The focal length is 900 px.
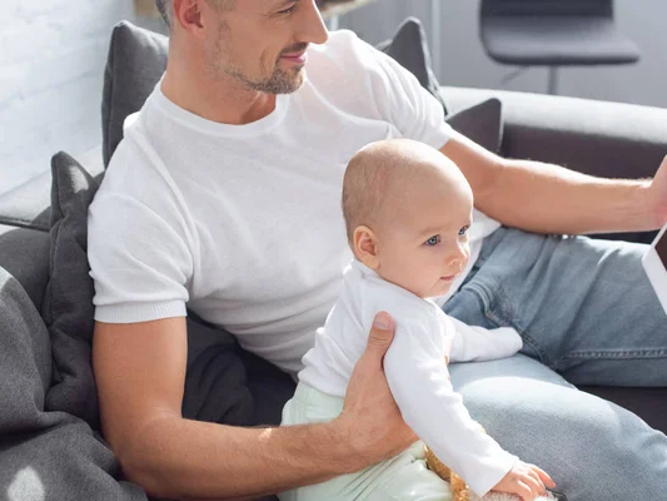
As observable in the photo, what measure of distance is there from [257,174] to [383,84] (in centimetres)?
29

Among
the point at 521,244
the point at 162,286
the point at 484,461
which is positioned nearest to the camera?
the point at 484,461

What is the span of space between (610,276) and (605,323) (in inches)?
3.4

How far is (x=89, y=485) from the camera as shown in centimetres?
110

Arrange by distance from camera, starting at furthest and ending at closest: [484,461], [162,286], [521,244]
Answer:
1. [521,244]
2. [162,286]
3. [484,461]

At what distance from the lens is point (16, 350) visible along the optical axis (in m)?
1.16

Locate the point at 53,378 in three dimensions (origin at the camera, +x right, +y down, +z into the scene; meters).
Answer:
(-0.39, 0.18, 1.26)

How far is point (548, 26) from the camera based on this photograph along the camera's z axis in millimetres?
3124

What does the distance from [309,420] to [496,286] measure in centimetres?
49

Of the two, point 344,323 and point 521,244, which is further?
point 521,244

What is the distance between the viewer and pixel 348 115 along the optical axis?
153cm

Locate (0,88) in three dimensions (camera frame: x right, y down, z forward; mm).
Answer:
(-922, -449, 2513)

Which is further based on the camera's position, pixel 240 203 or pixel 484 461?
pixel 240 203

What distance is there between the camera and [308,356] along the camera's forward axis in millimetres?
1251

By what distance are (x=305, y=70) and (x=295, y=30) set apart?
16 cm

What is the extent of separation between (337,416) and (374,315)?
15cm

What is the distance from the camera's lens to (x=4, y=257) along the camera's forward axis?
54.3 inches

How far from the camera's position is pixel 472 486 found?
3.50 feet

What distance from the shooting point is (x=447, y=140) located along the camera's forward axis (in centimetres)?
159

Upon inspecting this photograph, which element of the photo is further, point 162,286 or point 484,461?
point 162,286

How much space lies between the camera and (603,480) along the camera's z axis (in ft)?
3.80

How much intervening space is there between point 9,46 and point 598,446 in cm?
202

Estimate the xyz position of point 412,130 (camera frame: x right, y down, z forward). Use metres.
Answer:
(0.14, -0.21, 1.58)
